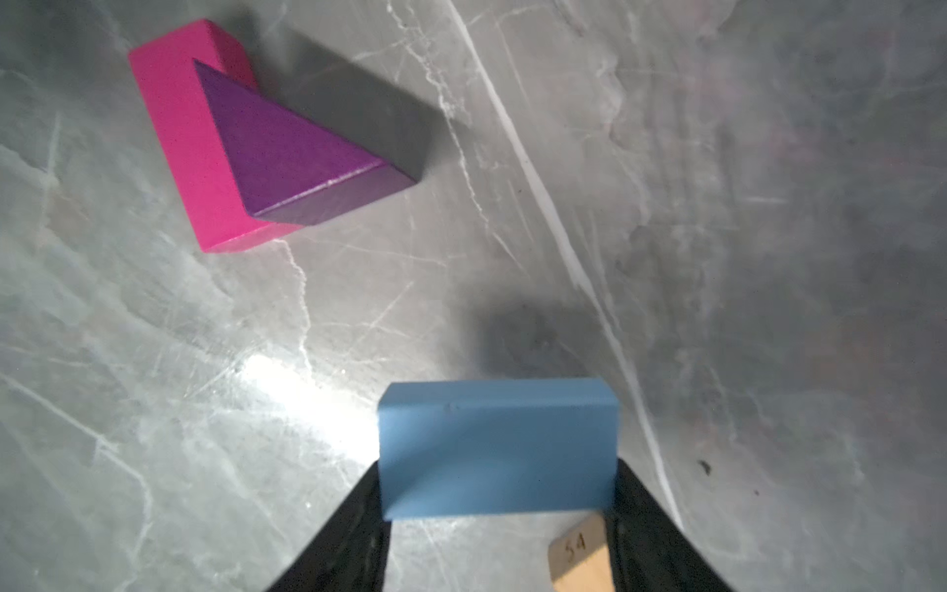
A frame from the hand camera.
To bring the purple triangle into the middle of the view after focusing on the tan block seen at <580, 562>, should I tell the operator to pan left or right? Left.
Suppose this photo were printed on window glass so it reads correctly from indoors. Seen from indoors, is the tan block seen at <580, 562> to the right or left of the purple triangle? Right.
If the image were flipped top to bottom before planning, on which side, right or left, would the red block seen at <225, 227> appear? Left.
To protect a centred gripper from the red block seen at <225, 227>, on which side should a bumper pad go, left or right? Left.
If rows were numbered upward starting from the bottom edge, which of the tan block seen at <580, 562> or the light blue block seen at <488, 447> would be in a higher-numbered row? The light blue block.
